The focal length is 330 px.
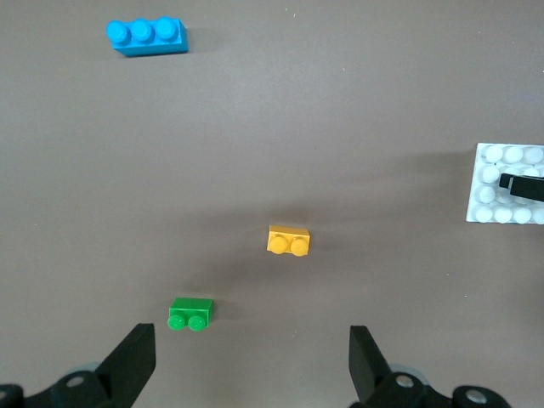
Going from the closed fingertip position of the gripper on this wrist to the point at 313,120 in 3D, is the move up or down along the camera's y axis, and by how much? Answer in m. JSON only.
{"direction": "up", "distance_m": 0.195}

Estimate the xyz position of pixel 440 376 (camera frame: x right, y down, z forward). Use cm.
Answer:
(30.4, 31.0, 59.9)

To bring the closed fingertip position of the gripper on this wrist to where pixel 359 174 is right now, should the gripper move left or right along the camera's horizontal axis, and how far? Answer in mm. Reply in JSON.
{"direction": "right", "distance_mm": 145}

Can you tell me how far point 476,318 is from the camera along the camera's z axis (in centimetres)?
57.7

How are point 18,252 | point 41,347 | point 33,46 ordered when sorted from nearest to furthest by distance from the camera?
point 33,46 → point 18,252 → point 41,347

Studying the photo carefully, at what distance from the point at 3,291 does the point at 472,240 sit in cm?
78.3

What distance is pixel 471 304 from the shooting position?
0.571 m

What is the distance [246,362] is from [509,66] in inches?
25.18

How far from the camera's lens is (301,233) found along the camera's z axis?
0.511 metres

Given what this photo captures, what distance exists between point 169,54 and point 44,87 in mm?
191

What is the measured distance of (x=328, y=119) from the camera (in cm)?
50.0

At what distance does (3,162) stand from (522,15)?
0.804 m

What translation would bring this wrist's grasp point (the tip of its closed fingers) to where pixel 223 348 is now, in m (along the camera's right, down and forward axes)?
(-0.078, 0.183, 0.410)

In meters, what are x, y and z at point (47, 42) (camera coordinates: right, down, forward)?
(-0.326, -0.237, 0.468)

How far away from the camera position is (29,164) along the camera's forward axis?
501mm

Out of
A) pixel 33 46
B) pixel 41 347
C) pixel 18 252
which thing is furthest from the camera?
pixel 41 347

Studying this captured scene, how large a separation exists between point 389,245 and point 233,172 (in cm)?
28.2

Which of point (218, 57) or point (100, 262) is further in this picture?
point (100, 262)

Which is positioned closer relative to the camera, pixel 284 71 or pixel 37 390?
pixel 284 71

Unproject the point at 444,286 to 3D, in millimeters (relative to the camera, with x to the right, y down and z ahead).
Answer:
(293, 136, 562)

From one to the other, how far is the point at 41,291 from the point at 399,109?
25.59 inches

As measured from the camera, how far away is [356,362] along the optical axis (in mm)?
148

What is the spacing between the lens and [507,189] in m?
0.514

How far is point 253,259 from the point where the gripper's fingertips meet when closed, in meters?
0.380

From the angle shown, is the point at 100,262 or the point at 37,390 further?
the point at 37,390

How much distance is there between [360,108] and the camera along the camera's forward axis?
0.498 metres

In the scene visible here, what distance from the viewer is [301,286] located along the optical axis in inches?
21.83
